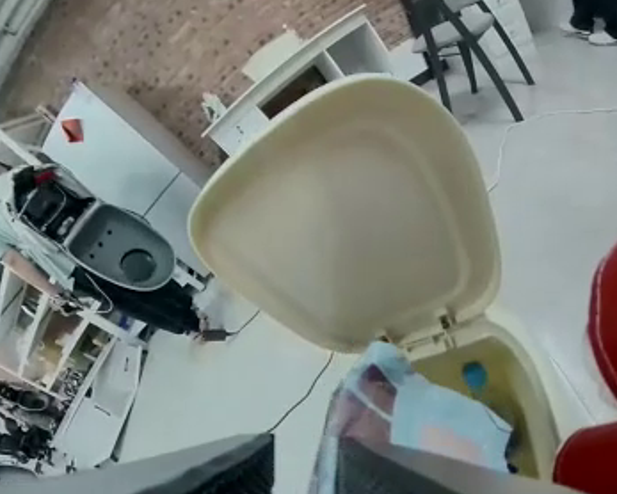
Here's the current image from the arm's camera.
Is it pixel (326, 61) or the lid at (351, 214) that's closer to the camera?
It's the lid at (351, 214).
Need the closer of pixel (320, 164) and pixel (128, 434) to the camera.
Should be pixel (320, 164).
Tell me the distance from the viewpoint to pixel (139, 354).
About 6.2 ft from the camera.
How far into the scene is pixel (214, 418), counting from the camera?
Close to 3.1 ft.
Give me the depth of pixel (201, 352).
4.5 ft, roughly.
